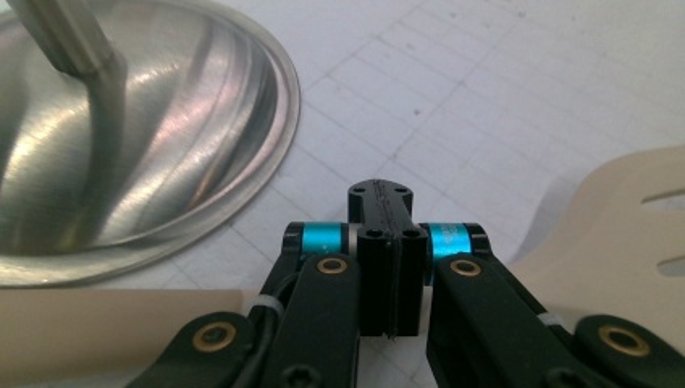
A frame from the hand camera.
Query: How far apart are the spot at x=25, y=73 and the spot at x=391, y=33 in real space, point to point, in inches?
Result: 6.2
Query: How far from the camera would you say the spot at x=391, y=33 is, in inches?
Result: 7.1
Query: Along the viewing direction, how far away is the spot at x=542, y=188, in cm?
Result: 13.6
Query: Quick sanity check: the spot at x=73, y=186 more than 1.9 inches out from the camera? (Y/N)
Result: Y
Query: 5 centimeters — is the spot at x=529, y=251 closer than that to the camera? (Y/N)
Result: N
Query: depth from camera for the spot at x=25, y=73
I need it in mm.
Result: 134
